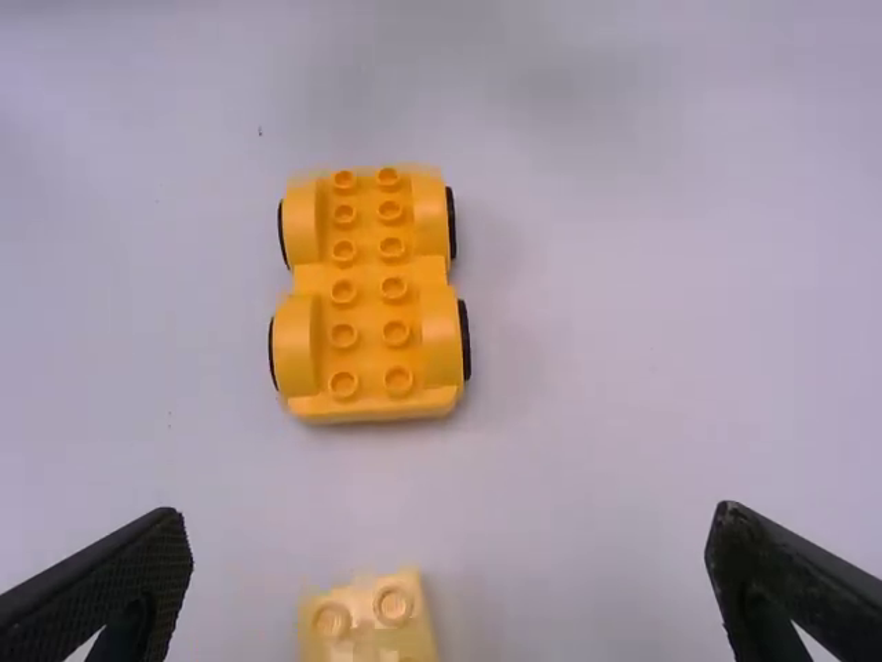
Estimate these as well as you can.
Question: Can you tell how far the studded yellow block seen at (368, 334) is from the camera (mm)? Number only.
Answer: 170

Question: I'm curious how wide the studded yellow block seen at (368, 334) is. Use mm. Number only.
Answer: 52

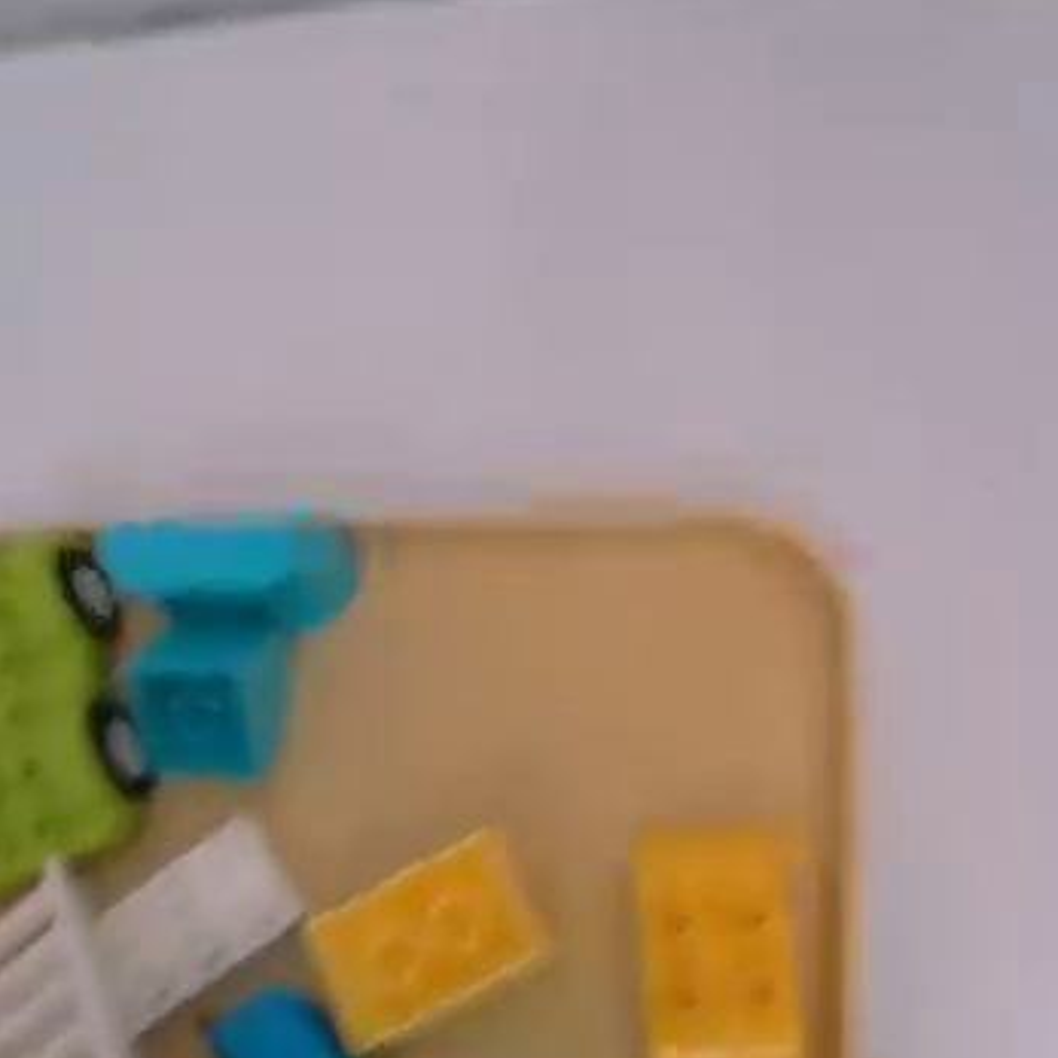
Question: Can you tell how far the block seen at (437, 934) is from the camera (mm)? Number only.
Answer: 274

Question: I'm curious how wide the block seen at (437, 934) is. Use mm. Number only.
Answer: 33

